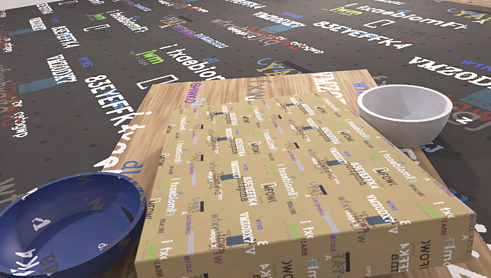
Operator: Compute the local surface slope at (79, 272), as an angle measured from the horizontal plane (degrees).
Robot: About 83°.
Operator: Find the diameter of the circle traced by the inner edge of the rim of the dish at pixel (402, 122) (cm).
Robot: About 7 cm.
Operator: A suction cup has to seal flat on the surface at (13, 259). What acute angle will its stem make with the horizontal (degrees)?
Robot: About 46°.
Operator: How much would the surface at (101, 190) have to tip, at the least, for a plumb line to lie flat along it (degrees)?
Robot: About 28°.
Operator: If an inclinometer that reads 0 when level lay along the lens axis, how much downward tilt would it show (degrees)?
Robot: About 29°.
